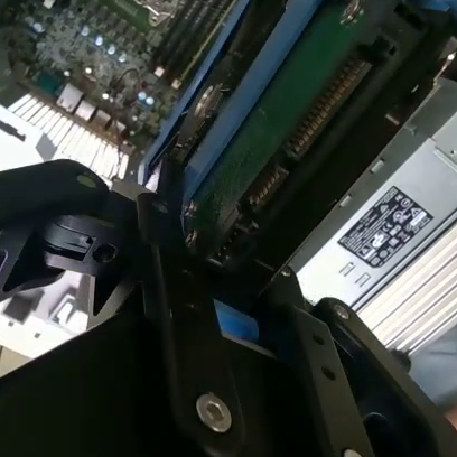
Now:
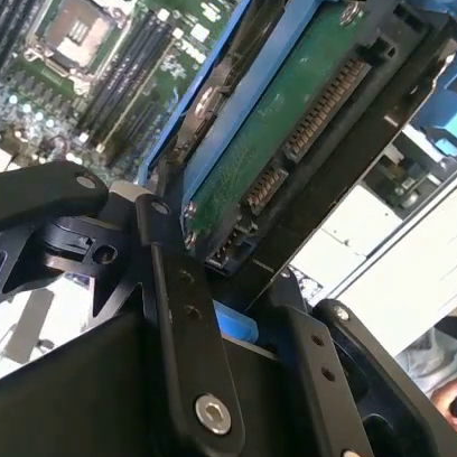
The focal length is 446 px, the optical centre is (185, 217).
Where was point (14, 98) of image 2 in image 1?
[86, 29]
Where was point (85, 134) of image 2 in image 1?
[161, 69]
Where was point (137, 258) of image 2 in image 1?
on the gripper
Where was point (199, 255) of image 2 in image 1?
moved
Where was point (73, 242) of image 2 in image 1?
moved
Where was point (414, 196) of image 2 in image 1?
out of view
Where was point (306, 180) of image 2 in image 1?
moved
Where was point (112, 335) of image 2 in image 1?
on the gripper
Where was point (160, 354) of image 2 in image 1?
on the gripper
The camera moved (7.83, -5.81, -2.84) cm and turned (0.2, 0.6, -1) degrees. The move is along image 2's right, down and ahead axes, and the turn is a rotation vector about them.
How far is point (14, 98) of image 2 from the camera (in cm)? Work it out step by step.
Match in image 1: (86, 29)
Lens distortion: small
Corrected for the turn = (86, 29) rotated by (-0.2, -0.6, 1) degrees = (85, 29)
Shift in x = 85 - 14 = 71 px
Pixels from centre = 85 - 185 = -100 px
Depth = (focal length × move right - pixels from centre × move ahead) / shift = (446 × 7.83 - (-100) × (-2.84)) / 71 = (3492.18 - 284) / 71 = 3208.18 / 71 = 45.2 cm
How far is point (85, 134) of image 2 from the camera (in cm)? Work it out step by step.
Match in image 1: (161, 69)
Lens distortion: small
Corrected for the turn = (161, 69) rotated by (-0.2, -0.6, 1) degrees = (159, 70)
Shift in x = 159 - 85 = 74 px
Pixels from centre = 159 - 185 = -26 px
Depth = (focal length × move right - pixels from centre × move ahead) / shift = (446 × 7.83 - (-26) × (-2.84)) / 74 = (3492.18 - 73.84) / 74 = 3418.34 / 74 = 46.2 cm
